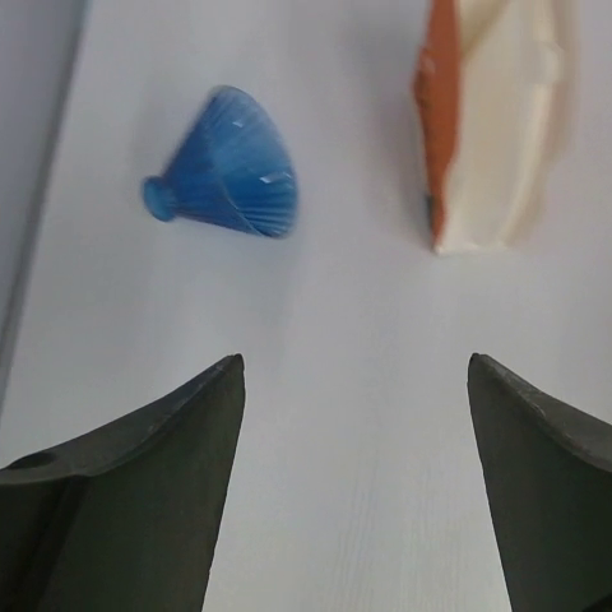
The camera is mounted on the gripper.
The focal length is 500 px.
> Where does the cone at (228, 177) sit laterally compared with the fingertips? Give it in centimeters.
I need to move sideways to line up with the cone at (228, 177), and the move is 8 cm to the left.
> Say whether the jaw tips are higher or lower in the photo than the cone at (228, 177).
In the photo, the jaw tips appear lower than the cone at (228, 177).
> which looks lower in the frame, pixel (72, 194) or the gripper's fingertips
In the frame, the gripper's fingertips appear lower than pixel (72, 194).
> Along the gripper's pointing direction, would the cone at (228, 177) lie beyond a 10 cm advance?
yes
